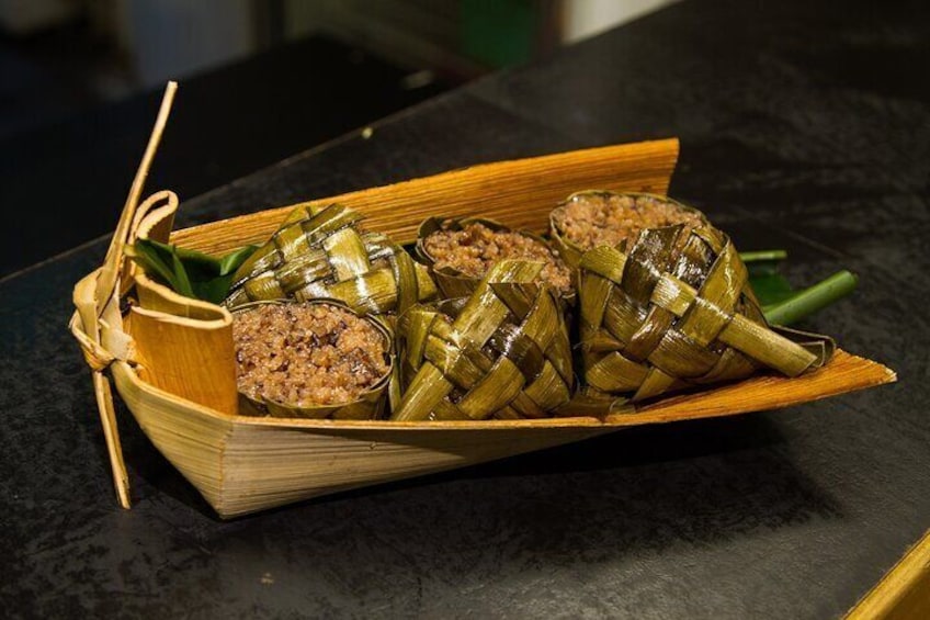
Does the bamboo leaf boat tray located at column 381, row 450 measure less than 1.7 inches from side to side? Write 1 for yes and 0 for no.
0
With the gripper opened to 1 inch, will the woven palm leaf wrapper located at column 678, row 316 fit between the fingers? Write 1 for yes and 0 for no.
0
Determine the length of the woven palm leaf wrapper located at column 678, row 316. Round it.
4 inches
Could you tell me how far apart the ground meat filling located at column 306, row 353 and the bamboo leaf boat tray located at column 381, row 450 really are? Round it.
2 inches
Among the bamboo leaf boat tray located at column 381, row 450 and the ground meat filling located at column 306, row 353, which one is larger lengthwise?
the bamboo leaf boat tray
